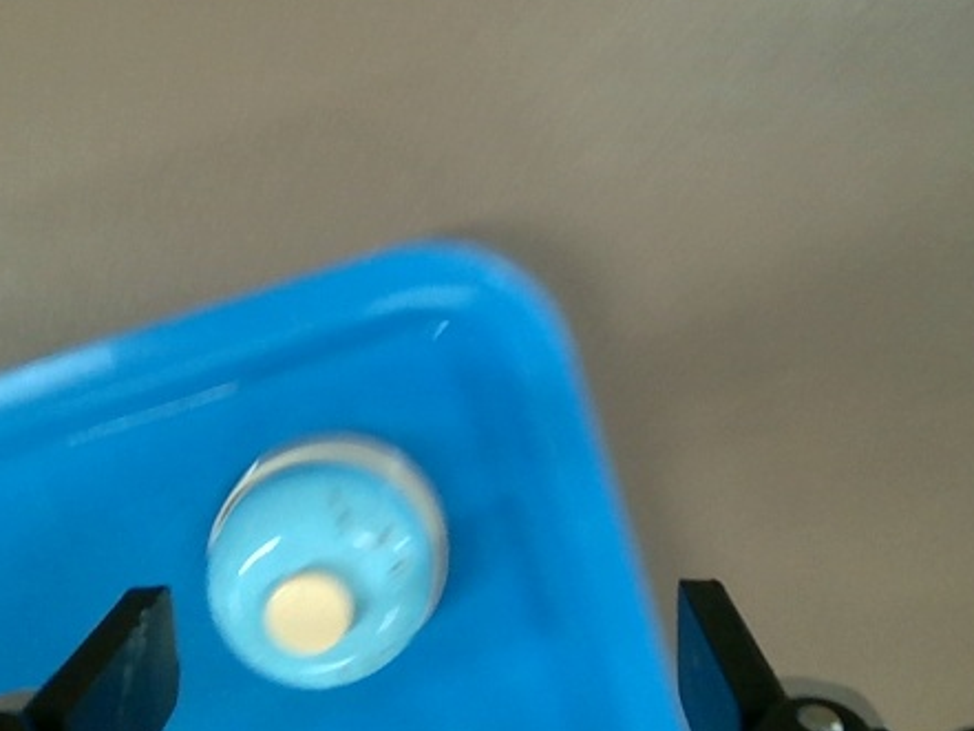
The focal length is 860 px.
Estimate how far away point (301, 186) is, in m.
0.236
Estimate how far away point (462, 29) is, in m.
0.234
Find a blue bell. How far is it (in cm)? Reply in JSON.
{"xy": [323, 566], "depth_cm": 20.7}
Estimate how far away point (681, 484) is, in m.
0.249
